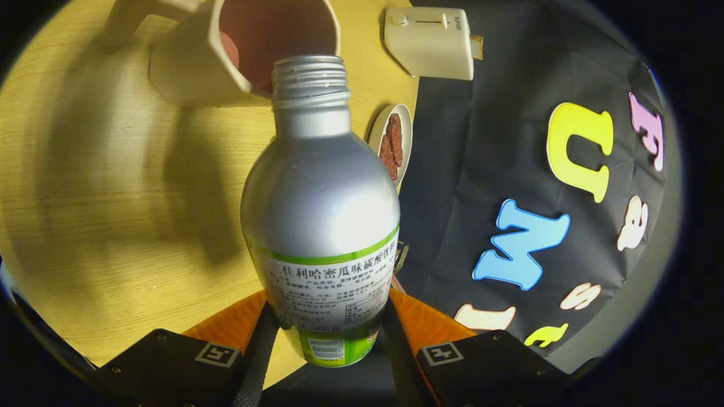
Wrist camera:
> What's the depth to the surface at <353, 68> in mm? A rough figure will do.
322 mm
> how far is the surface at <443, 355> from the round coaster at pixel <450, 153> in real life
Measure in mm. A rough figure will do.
There isn't a round coaster in this view.
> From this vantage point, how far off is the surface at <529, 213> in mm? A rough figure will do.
596 mm
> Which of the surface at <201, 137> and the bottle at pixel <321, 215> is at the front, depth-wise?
The bottle at pixel <321, 215>
